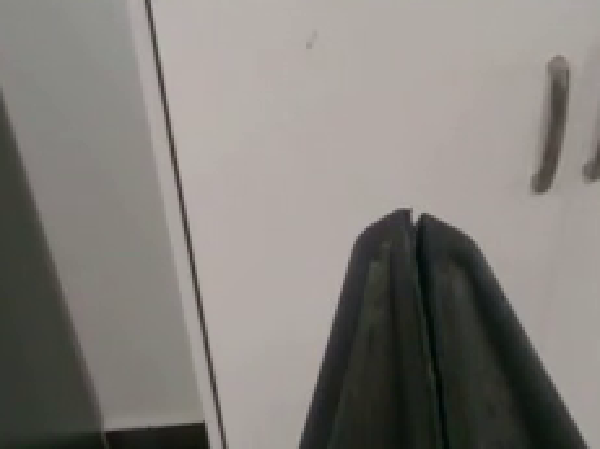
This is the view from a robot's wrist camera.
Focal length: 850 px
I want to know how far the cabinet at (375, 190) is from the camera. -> Estimated at 545 millimetres.
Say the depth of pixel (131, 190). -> 874 millimetres.
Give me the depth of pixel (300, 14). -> I'd estimate 470 millimetres.
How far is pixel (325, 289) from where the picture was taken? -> About 595 millimetres.
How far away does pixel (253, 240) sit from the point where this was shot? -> Somewhere near 565 millimetres.
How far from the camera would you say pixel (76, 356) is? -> 975 millimetres from the camera.
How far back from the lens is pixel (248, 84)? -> I'd say 493 millimetres.
